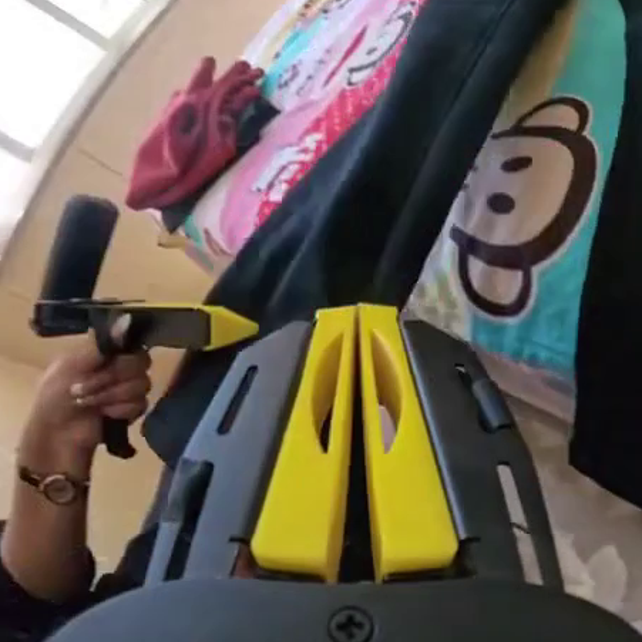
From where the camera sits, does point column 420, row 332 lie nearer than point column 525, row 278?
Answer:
yes
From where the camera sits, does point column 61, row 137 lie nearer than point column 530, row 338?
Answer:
no
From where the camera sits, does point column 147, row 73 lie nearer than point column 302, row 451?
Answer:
no
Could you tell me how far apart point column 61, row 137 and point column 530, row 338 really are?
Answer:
The distance of point column 61, row 137 from point column 530, row 338 is about 148.8 cm.
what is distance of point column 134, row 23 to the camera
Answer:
Point column 134, row 23 lies at roughly 117.5 cm from the camera.
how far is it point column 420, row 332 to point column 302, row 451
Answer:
Measured in 3D, the distance from point column 420, row 332 to point column 302, row 451 is 4.8 cm.
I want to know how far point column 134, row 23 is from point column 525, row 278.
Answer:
The direct distance between point column 134, row 23 and point column 525, row 278 works out to 169.2 cm.
